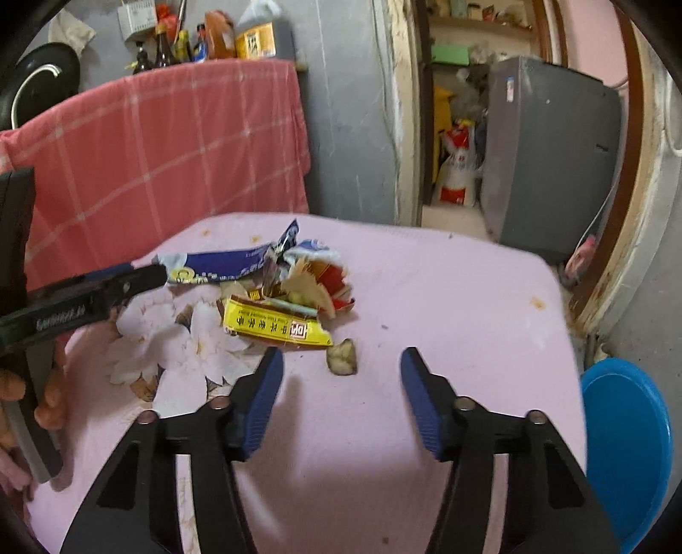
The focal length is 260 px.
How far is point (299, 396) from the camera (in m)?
0.129
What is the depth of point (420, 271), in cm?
20.0
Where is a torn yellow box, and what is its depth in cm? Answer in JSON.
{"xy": [277, 326], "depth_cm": 14.8}
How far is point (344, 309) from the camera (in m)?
0.168
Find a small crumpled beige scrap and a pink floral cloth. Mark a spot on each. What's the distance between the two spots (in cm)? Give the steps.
Small crumpled beige scrap: at (342, 357), depth ≈ 13.9 cm
Pink floral cloth: at (448, 298), depth ≈ 17.3 cm
Difference across the image ≈ 8.0 cm
Depth difference = 17.3 − 13.9 = 3.4 cm
Straight-line distance = √(difference across the image² + depth difference²) = √(8.0² + 3.4²) = 8.7 cm
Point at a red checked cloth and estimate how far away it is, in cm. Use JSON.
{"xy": [171, 141], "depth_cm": 25.9}
